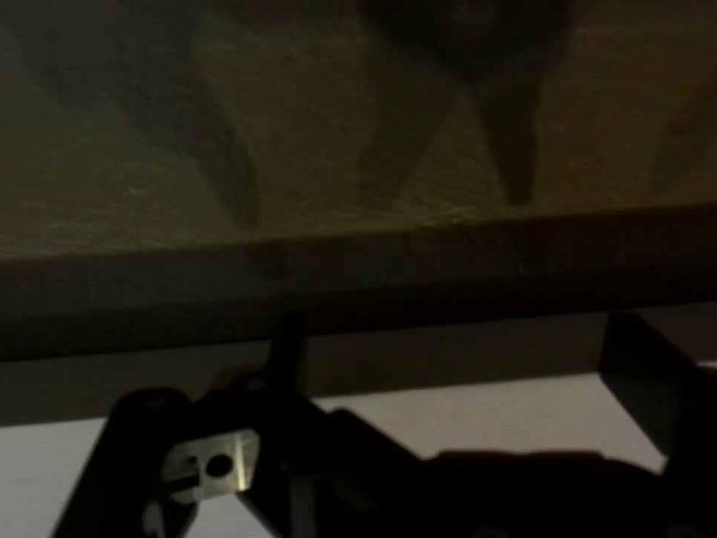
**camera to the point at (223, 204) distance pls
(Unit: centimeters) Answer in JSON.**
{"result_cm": 17.2}

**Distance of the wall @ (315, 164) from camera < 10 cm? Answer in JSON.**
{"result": false}

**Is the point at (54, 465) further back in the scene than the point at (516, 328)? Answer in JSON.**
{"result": false}

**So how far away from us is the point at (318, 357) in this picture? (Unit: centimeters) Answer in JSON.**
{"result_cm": 17.6}

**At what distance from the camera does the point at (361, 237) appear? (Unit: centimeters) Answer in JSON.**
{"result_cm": 18.1}

